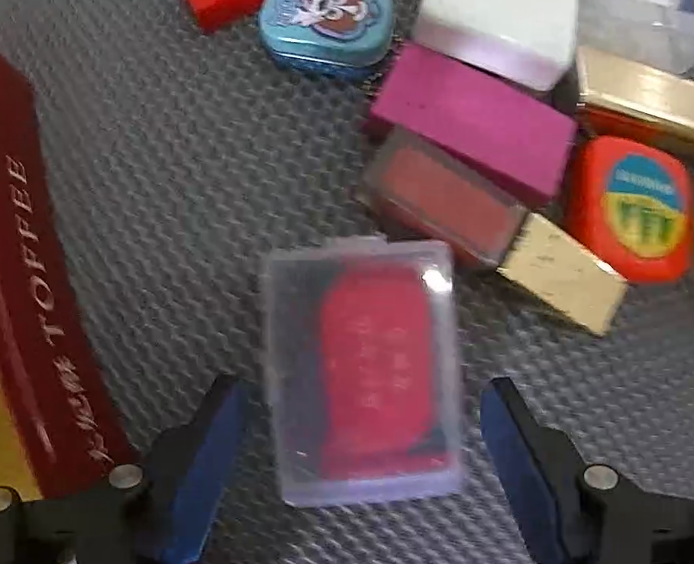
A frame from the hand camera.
How far off is the point at (673,398) from the gold box at pixel (659,108)?
Options: 20.7cm | 12.6cm
12.6cm
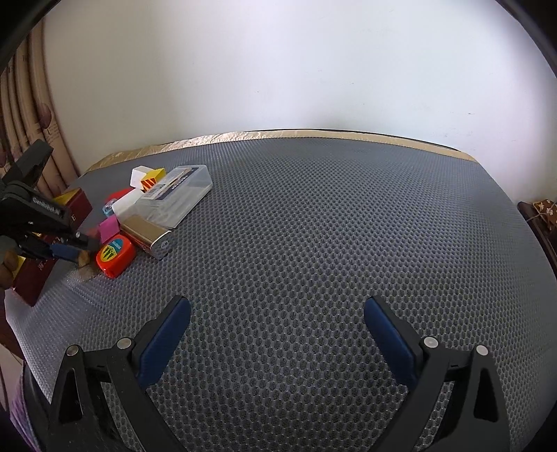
How far off is the point at (166,125) from the point at (95,203)?
Options: 30.3cm | 18.2cm
30.3cm
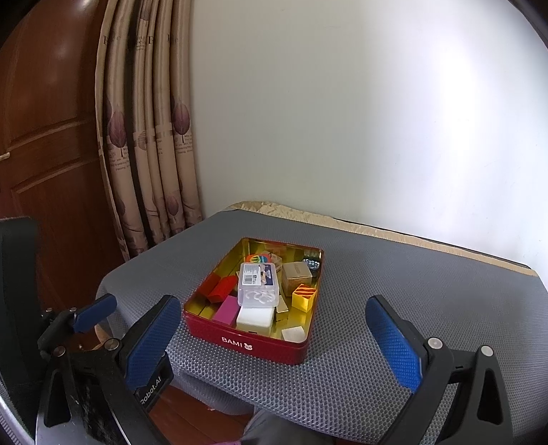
How far off is the point at (250,102) from the patterned curtain at pixel (146,133)?
Options: 113.2cm | 57.9cm | 15.1cm | 29.6cm
29.6cm
